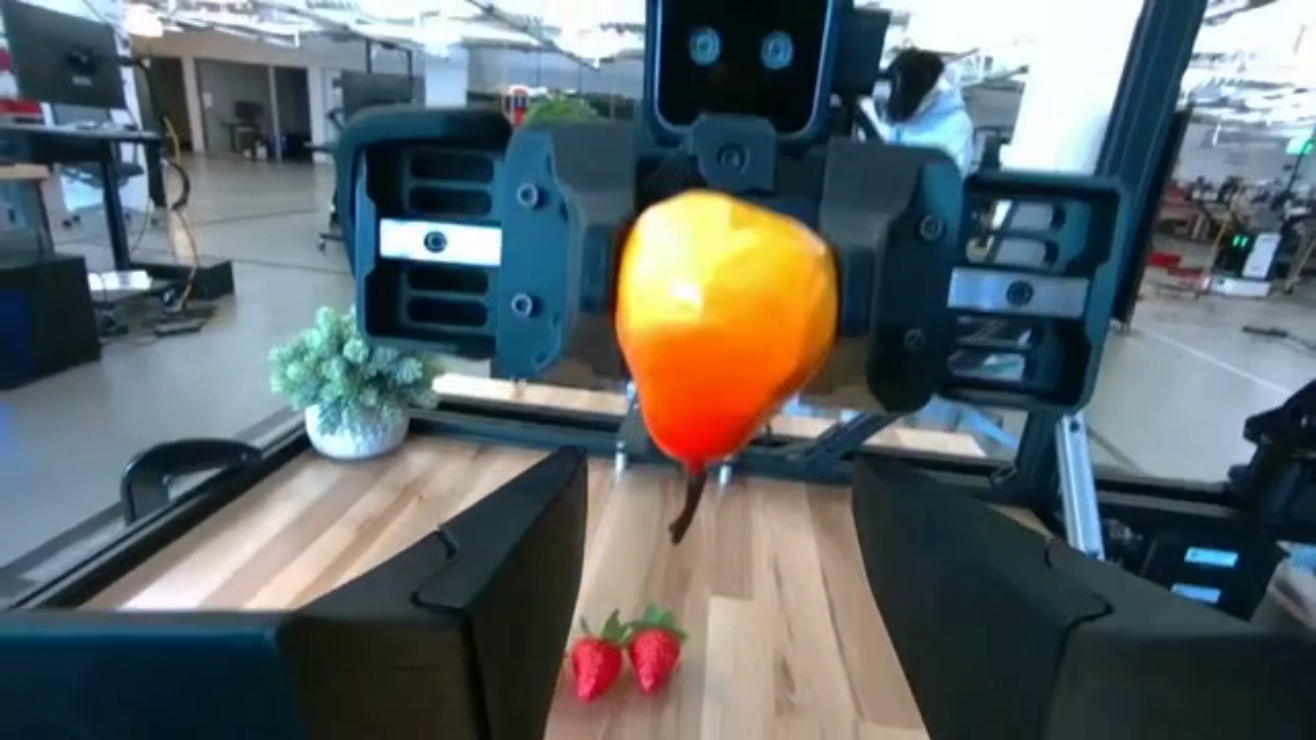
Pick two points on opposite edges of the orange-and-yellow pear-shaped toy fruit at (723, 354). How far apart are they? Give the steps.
Actual span ~ 2.9 cm
Opposite edges: (634, 379), (836, 323)
Apparent span = sqrt((836 - 634)**2 + (379 - 323)**2) = 210 px
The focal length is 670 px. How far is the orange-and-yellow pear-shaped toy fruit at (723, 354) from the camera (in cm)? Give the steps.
Distance = focal length * actual span / apparent span = 670 * 2.9 / 210 = 9.3 cm
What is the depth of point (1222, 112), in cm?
429.8
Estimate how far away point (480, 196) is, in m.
0.170
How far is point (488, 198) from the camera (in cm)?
16.9
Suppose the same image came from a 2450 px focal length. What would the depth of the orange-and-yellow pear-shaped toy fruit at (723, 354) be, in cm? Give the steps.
Distance = focal length * actual span / apparent span = 2450 * 2.9 / 210 = 33.8 cm
